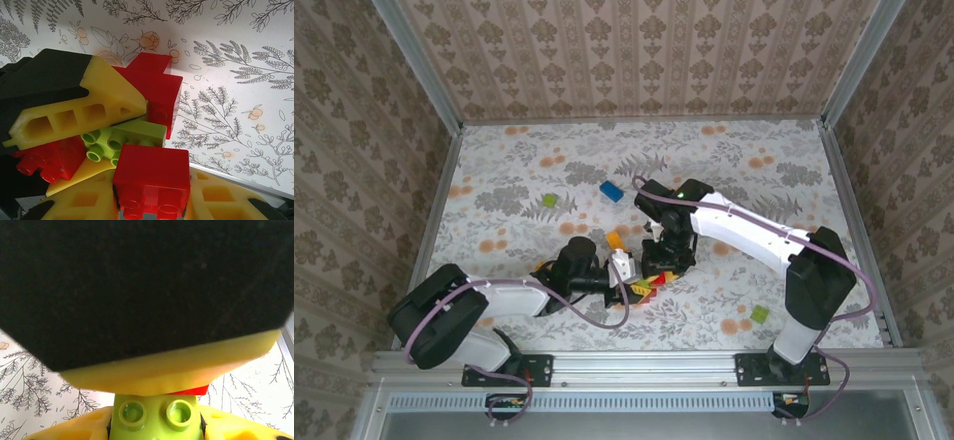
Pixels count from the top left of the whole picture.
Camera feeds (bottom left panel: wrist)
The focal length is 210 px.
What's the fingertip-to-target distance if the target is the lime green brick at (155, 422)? ~2.5cm
